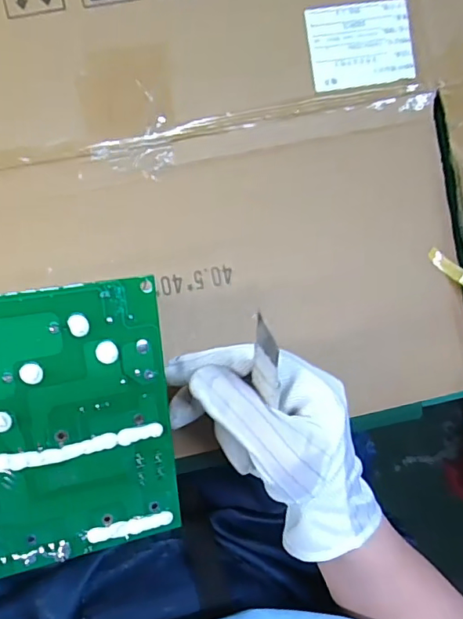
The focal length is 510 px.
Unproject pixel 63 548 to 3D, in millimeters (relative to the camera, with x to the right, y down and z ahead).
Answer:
(-86, 123, 239)

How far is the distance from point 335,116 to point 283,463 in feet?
0.77

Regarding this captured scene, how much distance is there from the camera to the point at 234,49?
367mm

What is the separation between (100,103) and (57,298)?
0.17m

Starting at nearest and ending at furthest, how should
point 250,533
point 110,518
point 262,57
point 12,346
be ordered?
1. point 12,346
2. point 110,518
3. point 262,57
4. point 250,533

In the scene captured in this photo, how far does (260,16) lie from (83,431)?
11.34 inches

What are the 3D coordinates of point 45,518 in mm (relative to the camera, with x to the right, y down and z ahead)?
(-94, 105, 234)

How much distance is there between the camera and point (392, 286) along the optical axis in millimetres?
378

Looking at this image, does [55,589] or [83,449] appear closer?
[83,449]

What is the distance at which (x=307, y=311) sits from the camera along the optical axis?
363 mm

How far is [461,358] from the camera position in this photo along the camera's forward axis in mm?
381

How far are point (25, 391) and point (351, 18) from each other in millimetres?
319

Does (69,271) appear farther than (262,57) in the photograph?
No

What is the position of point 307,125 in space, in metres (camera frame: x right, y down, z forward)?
(0.047, -0.115, 0.370)

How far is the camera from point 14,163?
12.89 inches

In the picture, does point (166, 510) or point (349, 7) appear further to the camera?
point (349, 7)

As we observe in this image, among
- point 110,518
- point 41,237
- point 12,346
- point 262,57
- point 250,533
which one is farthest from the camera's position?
point 250,533

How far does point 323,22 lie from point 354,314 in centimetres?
18.6

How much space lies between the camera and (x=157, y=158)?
1.137 feet

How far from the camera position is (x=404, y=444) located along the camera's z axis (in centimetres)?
113.6

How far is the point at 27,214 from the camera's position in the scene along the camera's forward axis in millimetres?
324

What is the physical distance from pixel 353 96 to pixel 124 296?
22.9 centimetres

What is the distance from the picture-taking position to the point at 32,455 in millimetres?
228
